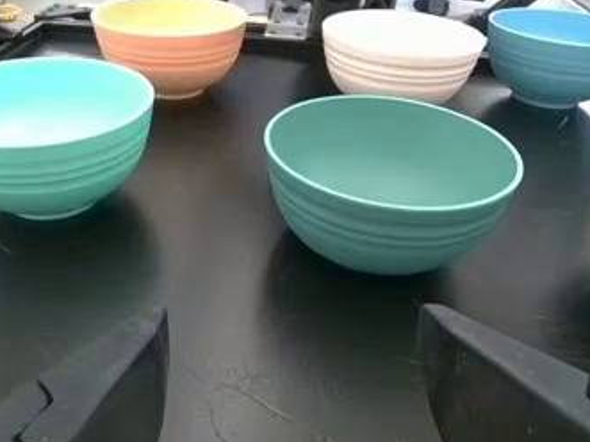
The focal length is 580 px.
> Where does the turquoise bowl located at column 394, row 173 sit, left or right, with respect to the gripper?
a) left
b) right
b
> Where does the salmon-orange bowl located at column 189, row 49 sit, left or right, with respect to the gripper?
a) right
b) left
b
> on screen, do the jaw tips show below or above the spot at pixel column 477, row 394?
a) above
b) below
a
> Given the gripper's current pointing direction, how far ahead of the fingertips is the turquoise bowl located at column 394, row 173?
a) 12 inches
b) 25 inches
a
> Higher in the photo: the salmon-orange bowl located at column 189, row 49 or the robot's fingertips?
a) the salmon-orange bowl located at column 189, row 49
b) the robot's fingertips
a
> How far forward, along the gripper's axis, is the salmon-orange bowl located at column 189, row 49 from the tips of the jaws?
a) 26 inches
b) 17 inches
b
